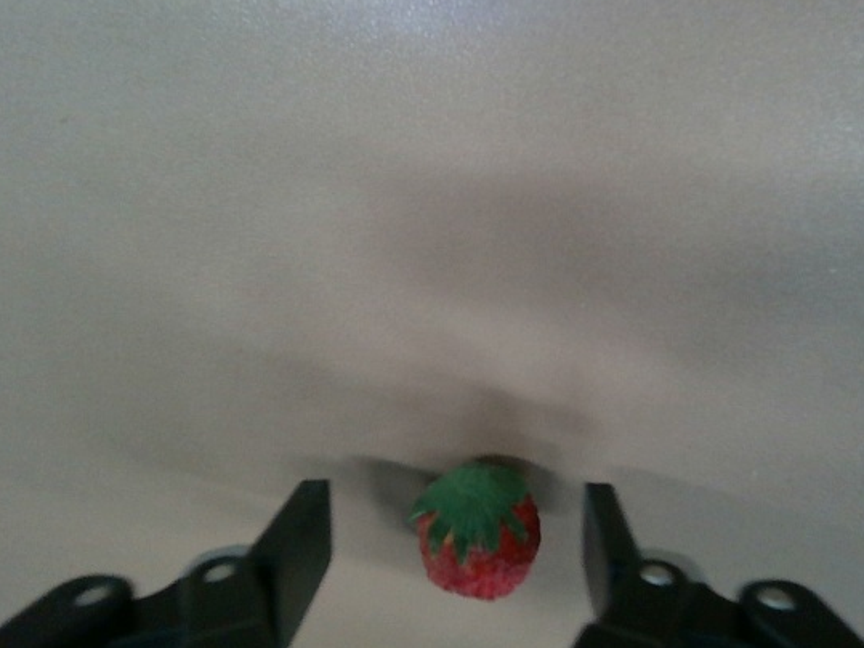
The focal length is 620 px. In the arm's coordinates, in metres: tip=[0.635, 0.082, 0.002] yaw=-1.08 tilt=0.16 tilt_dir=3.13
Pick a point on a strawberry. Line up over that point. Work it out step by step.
Strawberry: pixel (475, 515)
Spot straight below the gripper: (461, 510)
Error right in the picture ≈ 0.006 m
Error up in the picture ≈ 0.009 m
Picture right, in the arm's axes = (cos(yaw), sin(yaw)) = (cos(-1.08), sin(-1.08)) = (0.471, -0.882)
Picture up, in the arm's axes = (-sin(yaw), cos(yaw)) = (0.882, 0.471)
Move = error right × picture right + error up × picture up = 0.006 × (0.471, -0.882) + 0.009 × (0.882, 0.471) = (0.011, -0.001) m
Goal = tip + move = (0.635, 0.082) + (0.011, -0.001) = (0.646, 0.081) m
Distance to move = √(0.011² + (-0.001)²) = 0.011 m
Already lined up (within 0.02 m)? 0.011 < 0.02, so yes
